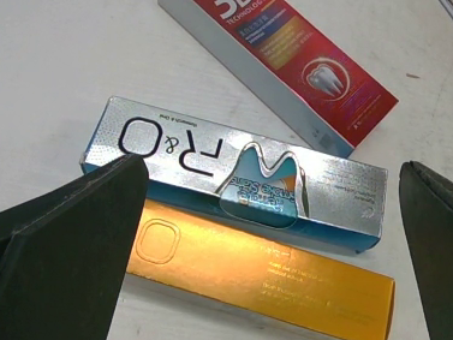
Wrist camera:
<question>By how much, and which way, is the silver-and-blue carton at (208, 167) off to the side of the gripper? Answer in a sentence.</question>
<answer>The sideways correction needed to align the end effector with the silver-and-blue carton at (208, 167) is 44 mm left.</answer>
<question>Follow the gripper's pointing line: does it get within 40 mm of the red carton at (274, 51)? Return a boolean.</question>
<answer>false</answer>
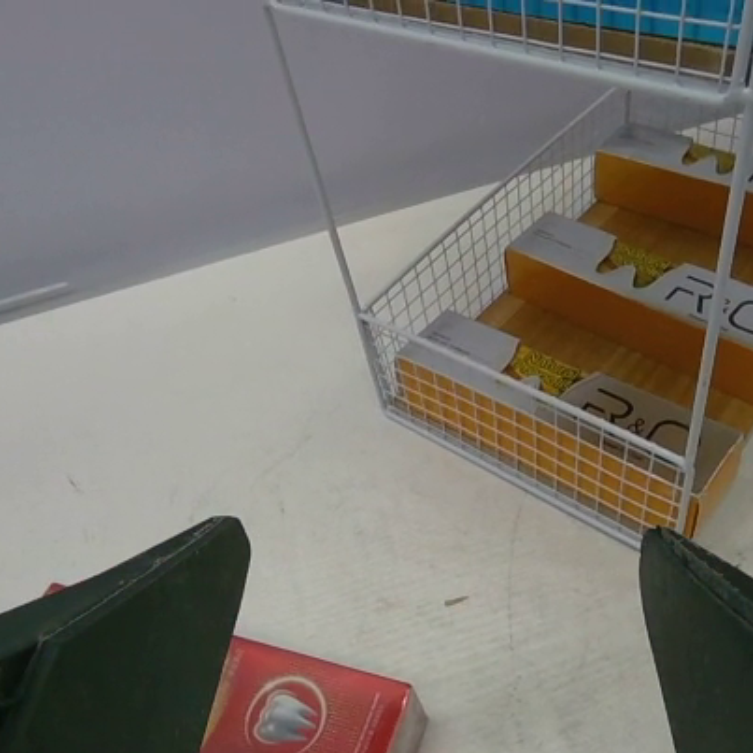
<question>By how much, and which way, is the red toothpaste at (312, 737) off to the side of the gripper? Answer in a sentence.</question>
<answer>The sideways correction needed to align the end effector with the red toothpaste at (312, 737) is 57 mm left.</answer>
